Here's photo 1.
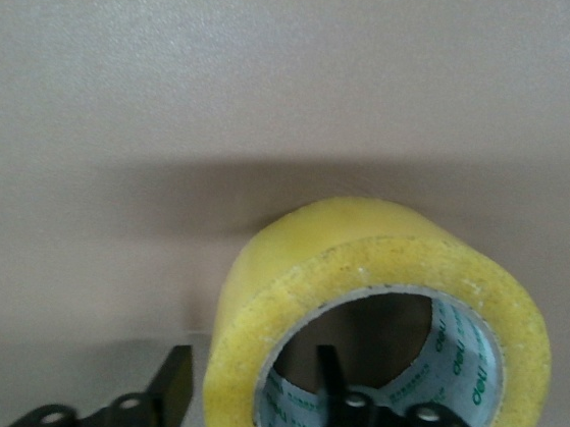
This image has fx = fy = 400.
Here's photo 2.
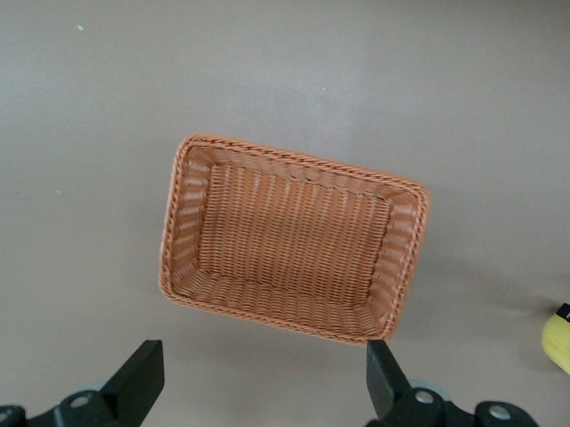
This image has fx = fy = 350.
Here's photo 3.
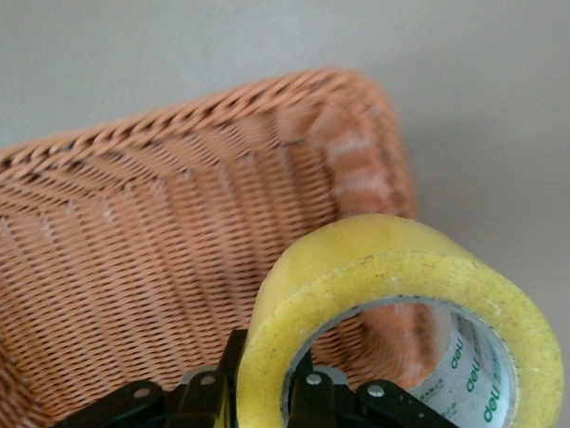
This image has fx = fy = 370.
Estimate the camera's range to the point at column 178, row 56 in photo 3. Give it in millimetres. 232
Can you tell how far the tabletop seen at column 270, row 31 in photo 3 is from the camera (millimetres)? 228
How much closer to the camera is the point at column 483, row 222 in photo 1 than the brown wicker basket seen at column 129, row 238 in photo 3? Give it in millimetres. 97
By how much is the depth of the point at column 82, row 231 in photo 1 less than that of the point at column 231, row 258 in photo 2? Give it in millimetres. 389
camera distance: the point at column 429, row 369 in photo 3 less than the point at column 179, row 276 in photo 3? Yes.
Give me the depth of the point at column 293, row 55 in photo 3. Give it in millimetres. 232
